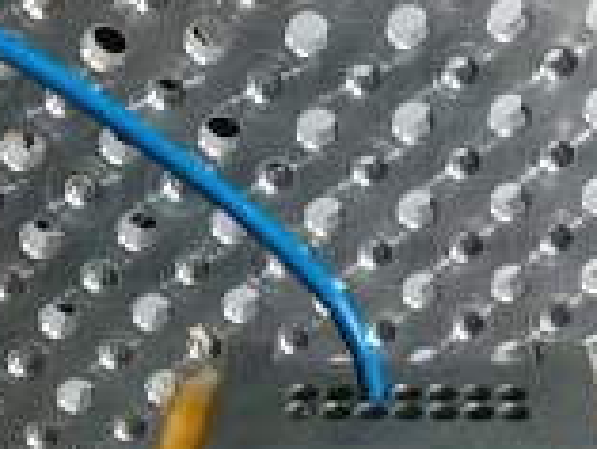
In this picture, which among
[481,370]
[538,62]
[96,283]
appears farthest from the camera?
[96,283]

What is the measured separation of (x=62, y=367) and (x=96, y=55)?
0.074 metres

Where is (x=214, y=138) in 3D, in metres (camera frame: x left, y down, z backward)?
(0.017, -0.018, -0.242)

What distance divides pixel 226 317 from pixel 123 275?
0.024 m

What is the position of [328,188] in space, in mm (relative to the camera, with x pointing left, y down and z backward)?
(-7, -8, -245)

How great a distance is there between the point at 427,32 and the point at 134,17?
58 mm

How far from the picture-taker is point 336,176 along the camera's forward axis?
244 mm

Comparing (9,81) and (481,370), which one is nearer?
(481,370)

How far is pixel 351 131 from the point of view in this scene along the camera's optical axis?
239mm

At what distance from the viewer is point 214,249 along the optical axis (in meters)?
0.251

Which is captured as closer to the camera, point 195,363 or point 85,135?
point 85,135

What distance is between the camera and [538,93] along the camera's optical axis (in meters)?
0.236

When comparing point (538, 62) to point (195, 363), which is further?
point (195, 363)

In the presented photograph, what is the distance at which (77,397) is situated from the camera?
10.63 inches

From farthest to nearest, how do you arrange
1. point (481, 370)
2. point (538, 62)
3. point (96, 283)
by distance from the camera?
point (96, 283)
point (538, 62)
point (481, 370)

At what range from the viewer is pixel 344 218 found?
0.248 meters

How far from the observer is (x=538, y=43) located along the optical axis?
0.231 meters

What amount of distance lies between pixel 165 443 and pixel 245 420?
0.013 meters

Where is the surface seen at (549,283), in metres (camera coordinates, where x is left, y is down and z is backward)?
(-0.057, 0.013, -0.255)

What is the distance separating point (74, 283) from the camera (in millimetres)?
255

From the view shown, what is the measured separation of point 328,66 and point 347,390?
0.114 m

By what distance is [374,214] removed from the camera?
24.8cm

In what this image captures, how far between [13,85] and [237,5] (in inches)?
1.89
